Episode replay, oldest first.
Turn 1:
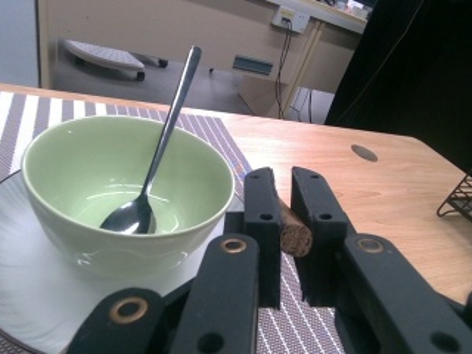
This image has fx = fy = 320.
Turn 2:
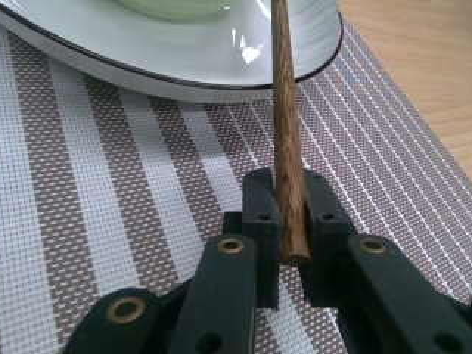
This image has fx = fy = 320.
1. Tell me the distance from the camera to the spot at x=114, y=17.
14.3 cm
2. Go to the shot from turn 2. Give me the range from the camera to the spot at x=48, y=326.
8.4 cm
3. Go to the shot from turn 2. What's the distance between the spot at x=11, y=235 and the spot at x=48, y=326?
2.8 cm
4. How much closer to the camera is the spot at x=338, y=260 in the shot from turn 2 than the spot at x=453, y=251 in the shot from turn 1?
29.3 cm
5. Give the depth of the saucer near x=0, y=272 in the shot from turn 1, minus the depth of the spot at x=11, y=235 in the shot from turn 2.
8.7 cm
